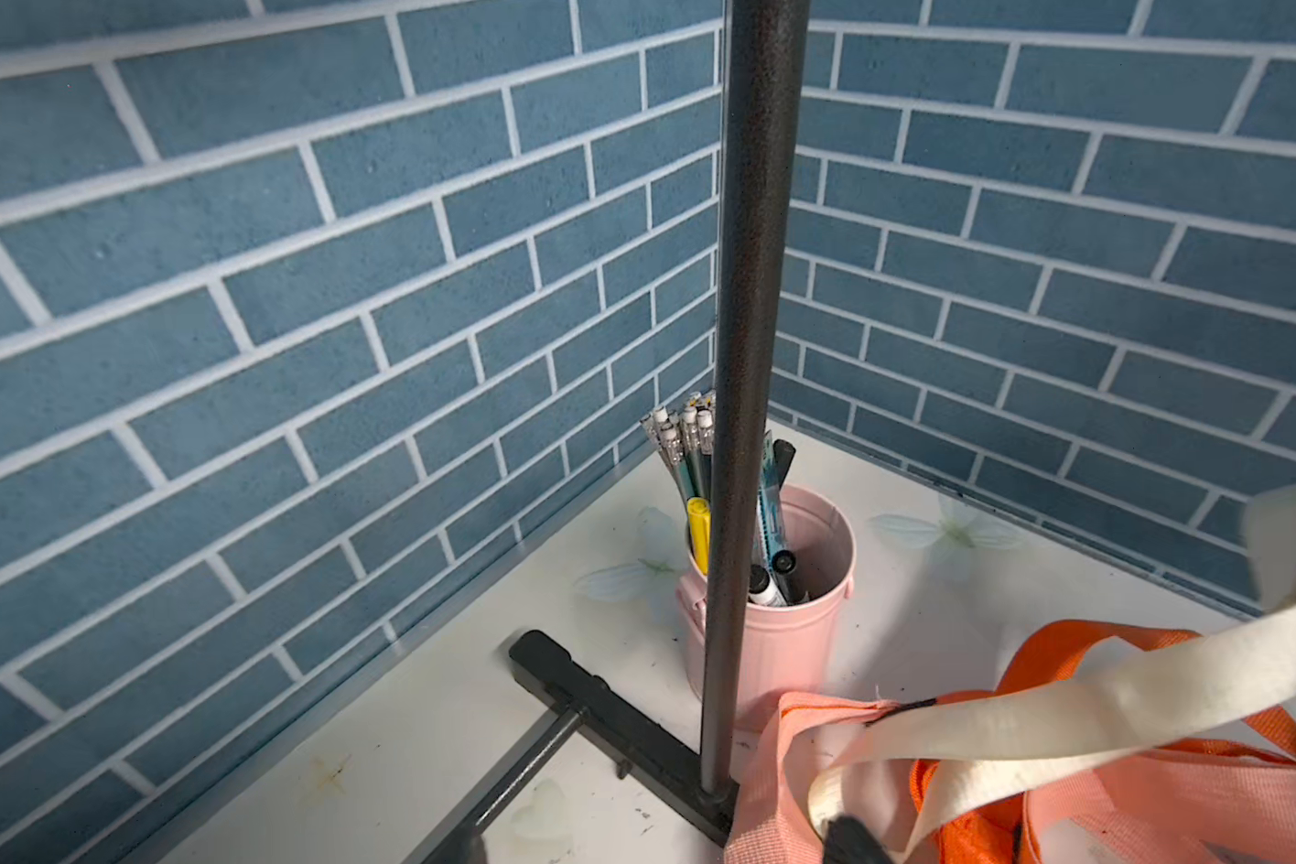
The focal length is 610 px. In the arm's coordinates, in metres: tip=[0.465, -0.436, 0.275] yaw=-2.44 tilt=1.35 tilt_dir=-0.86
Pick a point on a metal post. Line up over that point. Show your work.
Metal post: pixel (756, 318)
Spot straight below the gripper: below the image
Gap right in the image ≈ 0.027 m
Gap up in the image ≈ 0.108 m
Image right, in the arm's axes = (cos(yaw), sin(yaw)) = (cos(-2.44), sin(-2.44)) = (-0.764, -0.645)
Image up, in the arm's axes = (-sin(yaw), cos(yaw)) = (0.645, -0.764)
Move = gap right × image right + gap up × image up = 0.027 × (-0.764, -0.645) + 0.108 × (0.645, -0.764) = (0.049, -0.100) m
Target = tip + move = (0.465, -0.436) + (0.049, -0.100) = (0.514, -0.536) m
Distance to move = √(0.049² + (-0.100)²) = 0.111 m
Lined up before the move (within 0.02 m)? 0.111 ≥ 0.02, so no
